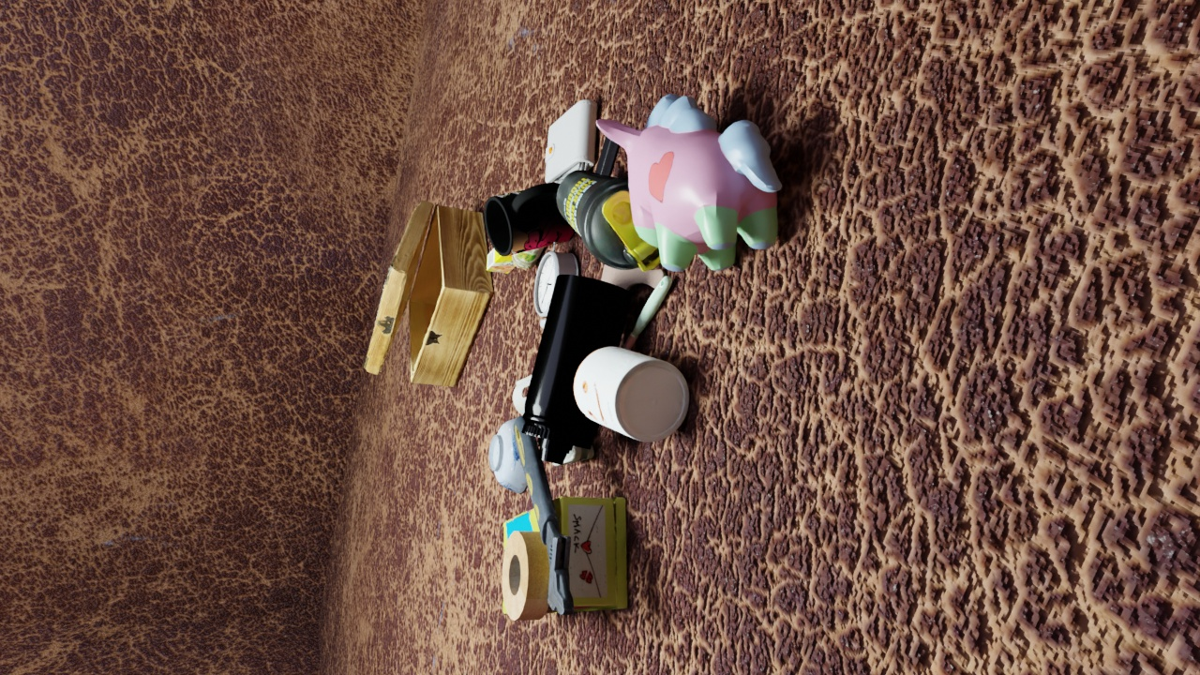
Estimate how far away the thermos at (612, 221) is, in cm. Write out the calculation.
Opposite edges: (582, 170), (625, 269)
Real size across the view ≈ 12.1 cm
Apparent size = √((625 - 582)² + (269 - 170)²) = 108 px
Focal length ≈ 860 px
Distance = focal length × real size / apparent size = 860 × 12.1 / 108 = 96.4 cm
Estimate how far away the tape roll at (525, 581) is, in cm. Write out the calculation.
Opposite edges: (523, 532), (526, 620)
Real size across the view ≈ 9.5 cm
Apparent size = √((526 - 523)² + (620 - 532)²) = 88 px
Distance = focal length × real size / apparent size = 860 × 9.5 / 88 = 92.8 cm
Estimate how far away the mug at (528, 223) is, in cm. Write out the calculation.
Opposite edges: (485, 232), (560, 212)
Real size across the view ≈ 10.4 cm
Apparent size = √((560 - 485)² + (232 - 212)²) = 78 px
Distance = focal length × real size / apparent size = 860 × 10.4 / 78 = 114.7 cm
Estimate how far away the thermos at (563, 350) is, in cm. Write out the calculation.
Opposite edges: (597, 280), (550, 462)
Real size across the view ≈ 20.6 cm
Apparent size = √((597 - 550)² + (462 - 280)²) = 188 px
Distance = focal length × real size / apparent size = 860 × 20.6 / 188 = 94.2 cm
